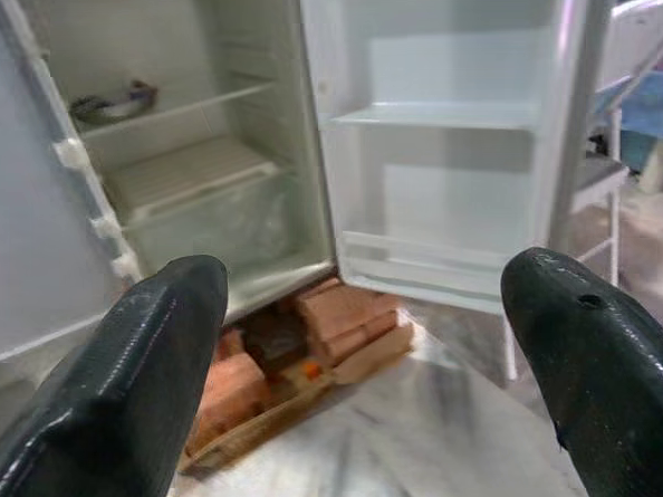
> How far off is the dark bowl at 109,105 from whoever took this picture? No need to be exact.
The dark bowl at 109,105 is at a depth of 76 cm.
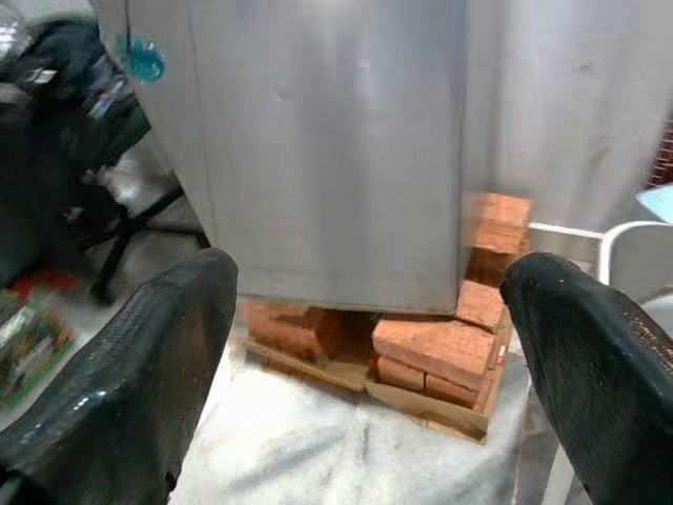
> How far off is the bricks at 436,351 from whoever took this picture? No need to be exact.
The bricks at 436,351 is at a depth of 71 cm.
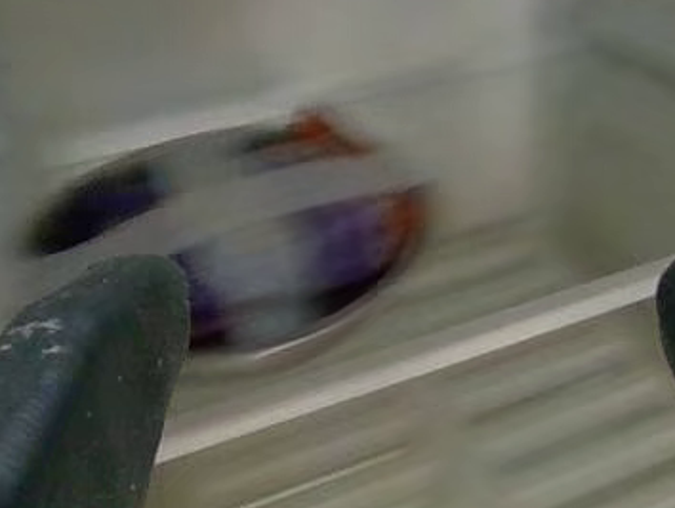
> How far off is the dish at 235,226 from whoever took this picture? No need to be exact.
The dish at 235,226 is at a depth of 30 cm.
